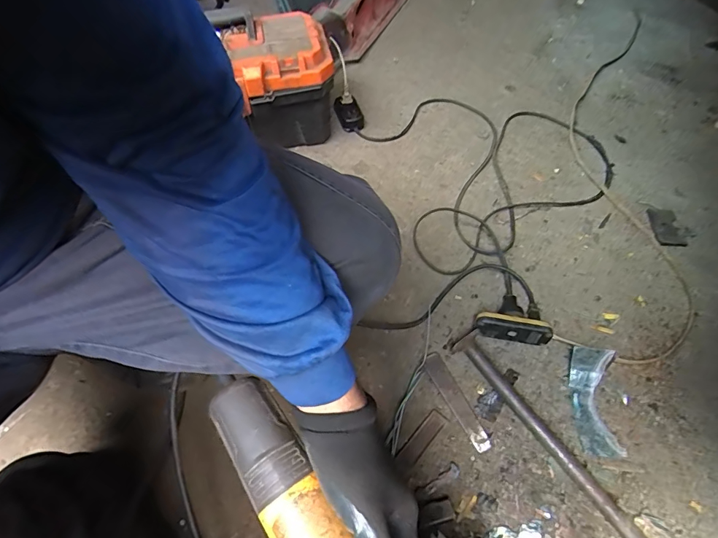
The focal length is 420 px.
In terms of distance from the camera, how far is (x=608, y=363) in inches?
23.60

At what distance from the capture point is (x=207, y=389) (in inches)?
22.85

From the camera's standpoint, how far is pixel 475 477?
545 millimetres

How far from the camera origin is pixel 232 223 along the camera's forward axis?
26.3 cm

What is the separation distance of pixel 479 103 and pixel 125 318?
91.0 cm

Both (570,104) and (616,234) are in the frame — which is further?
(570,104)

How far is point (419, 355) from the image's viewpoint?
64.4 cm

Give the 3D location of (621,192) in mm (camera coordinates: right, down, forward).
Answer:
(530, -154, 840)

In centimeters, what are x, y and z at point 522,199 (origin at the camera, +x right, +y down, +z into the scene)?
(32.4, -13.8, 82.1)

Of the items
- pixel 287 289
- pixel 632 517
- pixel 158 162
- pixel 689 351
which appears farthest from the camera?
pixel 689 351

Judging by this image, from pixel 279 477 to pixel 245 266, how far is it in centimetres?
17.3

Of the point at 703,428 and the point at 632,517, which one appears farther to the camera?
the point at 703,428

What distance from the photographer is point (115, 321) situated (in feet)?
1.049

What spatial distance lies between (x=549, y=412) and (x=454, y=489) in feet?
0.592

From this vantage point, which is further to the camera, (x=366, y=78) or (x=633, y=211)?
(x=366, y=78)

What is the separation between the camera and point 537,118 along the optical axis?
3.153 ft

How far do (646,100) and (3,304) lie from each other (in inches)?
50.49

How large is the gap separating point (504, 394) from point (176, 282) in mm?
481

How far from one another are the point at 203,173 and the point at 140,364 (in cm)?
18.7

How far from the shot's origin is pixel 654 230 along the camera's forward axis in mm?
782

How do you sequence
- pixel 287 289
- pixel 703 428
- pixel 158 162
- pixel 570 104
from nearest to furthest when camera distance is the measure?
pixel 158 162 → pixel 287 289 → pixel 703 428 → pixel 570 104

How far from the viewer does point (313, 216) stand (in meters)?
0.361

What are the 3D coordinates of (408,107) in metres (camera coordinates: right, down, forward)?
(0.121, -0.390, 1.003)
